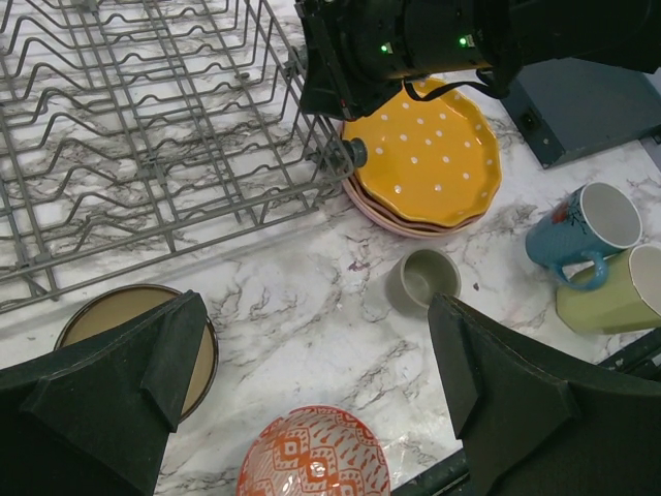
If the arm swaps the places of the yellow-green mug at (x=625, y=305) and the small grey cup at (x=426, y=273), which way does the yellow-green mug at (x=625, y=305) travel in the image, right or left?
left

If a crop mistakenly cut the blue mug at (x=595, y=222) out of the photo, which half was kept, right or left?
left

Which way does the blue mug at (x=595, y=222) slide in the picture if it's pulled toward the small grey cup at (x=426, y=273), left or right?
left

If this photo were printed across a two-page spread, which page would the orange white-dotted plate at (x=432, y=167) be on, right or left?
right

